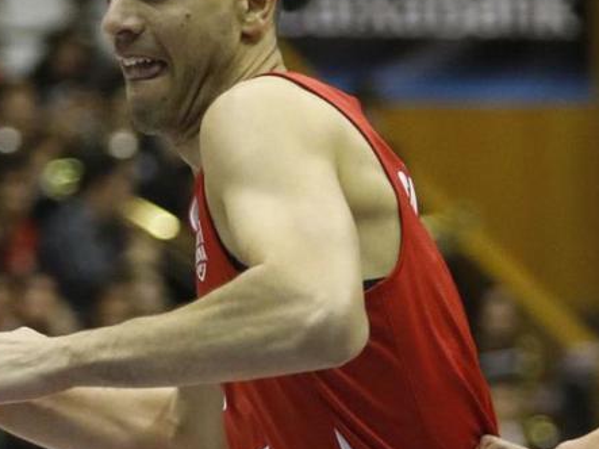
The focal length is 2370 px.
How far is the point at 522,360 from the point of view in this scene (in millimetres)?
13005

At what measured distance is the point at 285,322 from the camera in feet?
12.1

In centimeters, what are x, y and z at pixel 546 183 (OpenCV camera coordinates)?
(180, -30, 1724)

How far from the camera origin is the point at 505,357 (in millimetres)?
12758

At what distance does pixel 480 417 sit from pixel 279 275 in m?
0.75

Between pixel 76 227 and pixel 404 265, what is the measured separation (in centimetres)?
836

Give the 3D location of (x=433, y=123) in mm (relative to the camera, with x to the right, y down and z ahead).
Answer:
(946, -712, 16745)

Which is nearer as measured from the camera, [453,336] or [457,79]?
[453,336]

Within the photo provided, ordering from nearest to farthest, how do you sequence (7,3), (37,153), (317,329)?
(317,329)
(37,153)
(7,3)

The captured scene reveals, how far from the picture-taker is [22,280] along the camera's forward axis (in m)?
11.3

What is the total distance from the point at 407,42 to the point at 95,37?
2.72 meters

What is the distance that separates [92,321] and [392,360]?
25.2 ft

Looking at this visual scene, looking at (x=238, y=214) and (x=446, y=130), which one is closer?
(x=238, y=214)

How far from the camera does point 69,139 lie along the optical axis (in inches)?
516

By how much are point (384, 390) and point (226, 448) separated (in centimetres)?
70

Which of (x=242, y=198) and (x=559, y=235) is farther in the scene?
(x=559, y=235)

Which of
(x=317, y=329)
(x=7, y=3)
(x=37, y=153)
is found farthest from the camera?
(x=7, y=3)

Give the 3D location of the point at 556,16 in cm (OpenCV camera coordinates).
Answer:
(183, -148, 1683)

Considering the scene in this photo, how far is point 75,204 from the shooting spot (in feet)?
41.2

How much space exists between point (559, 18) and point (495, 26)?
0.51m

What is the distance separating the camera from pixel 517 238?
17.2m

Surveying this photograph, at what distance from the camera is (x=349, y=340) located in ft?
12.2

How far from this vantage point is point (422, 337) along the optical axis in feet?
13.8
